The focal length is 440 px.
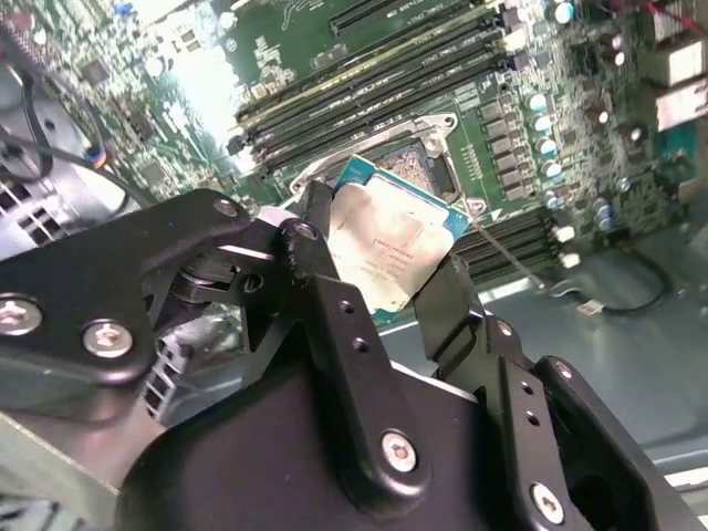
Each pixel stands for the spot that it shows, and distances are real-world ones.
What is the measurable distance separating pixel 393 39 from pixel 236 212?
155 mm

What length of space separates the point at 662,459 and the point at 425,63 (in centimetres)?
20.4

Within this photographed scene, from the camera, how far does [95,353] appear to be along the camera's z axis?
60 millimetres

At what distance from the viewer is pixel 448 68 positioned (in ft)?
0.734

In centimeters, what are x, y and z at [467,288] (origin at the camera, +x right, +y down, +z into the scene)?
(3.7, 0.8, 14.0)

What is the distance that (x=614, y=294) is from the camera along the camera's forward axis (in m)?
0.251

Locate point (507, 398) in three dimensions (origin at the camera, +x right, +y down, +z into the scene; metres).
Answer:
(0.032, 0.028, 0.090)

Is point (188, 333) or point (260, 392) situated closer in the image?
point (260, 392)

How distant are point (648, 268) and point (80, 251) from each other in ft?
0.929

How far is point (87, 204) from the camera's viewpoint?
286mm

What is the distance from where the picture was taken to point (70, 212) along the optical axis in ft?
0.946

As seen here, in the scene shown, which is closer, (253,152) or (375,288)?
(375,288)

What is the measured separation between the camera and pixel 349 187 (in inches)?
5.39

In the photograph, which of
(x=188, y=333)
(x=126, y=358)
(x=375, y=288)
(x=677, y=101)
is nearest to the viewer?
(x=126, y=358)

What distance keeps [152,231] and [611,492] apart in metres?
0.108

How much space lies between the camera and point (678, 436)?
0.172 meters

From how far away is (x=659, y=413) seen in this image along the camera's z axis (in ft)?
0.605

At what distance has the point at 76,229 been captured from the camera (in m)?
0.291

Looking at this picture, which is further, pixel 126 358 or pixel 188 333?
pixel 188 333

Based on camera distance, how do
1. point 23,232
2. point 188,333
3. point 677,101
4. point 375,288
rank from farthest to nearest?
point 188,333 → point 23,232 → point 677,101 → point 375,288

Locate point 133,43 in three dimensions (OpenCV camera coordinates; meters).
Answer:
(-0.112, -0.112, 0.222)

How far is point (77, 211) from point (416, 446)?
30.0 centimetres

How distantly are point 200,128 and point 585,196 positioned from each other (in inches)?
9.02
